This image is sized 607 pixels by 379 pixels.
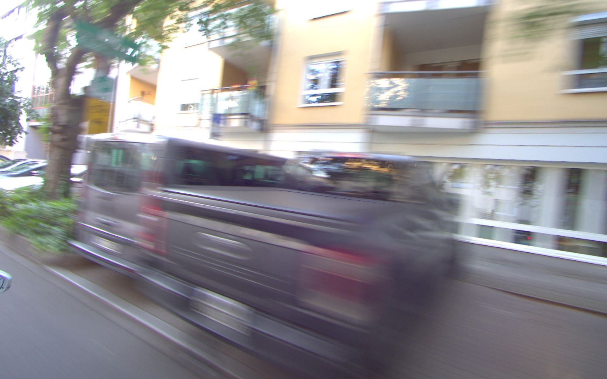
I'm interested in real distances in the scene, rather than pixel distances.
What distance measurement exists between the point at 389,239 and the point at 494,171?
6969mm

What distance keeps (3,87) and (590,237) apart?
22.3 metres

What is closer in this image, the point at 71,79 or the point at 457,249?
the point at 457,249

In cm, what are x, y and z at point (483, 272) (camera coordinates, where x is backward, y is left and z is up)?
(-622, -357, -144)

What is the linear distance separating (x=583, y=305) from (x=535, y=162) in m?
3.43

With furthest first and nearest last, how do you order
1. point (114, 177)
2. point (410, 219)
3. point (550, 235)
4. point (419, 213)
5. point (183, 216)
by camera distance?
point (550, 235), point (114, 177), point (419, 213), point (410, 219), point (183, 216)

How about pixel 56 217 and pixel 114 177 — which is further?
pixel 56 217

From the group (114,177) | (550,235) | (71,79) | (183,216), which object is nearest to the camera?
(183,216)

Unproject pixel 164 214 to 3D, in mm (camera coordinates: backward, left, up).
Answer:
(-2539, 1141, -130)

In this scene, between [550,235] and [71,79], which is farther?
[550,235]

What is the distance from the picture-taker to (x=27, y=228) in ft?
18.6

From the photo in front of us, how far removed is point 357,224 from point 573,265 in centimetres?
716

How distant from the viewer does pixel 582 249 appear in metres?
7.10

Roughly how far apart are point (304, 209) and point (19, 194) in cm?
818

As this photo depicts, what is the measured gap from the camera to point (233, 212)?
202cm

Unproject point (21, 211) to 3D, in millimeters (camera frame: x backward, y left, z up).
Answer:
(-5672, 5142, -236)

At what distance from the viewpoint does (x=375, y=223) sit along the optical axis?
81.3 inches

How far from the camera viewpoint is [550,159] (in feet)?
22.5

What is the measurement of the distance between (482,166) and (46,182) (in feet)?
32.1

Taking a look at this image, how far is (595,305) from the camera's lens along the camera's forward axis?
486 centimetres

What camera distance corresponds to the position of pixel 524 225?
718cm

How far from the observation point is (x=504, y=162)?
745cm

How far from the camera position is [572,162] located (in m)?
6.65
